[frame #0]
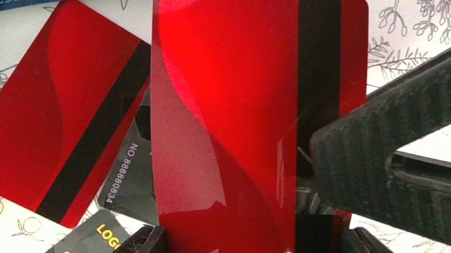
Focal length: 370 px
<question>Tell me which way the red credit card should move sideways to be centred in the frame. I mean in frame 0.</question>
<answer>right</answer>
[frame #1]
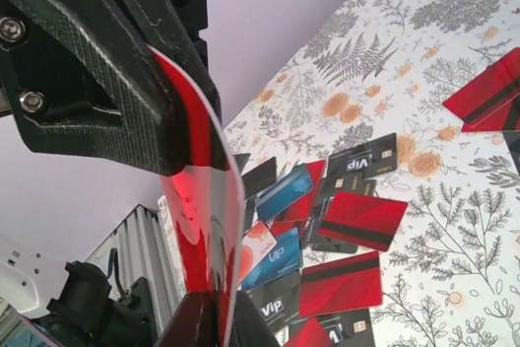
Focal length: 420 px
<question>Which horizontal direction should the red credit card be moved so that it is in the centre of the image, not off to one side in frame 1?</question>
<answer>left</answer>
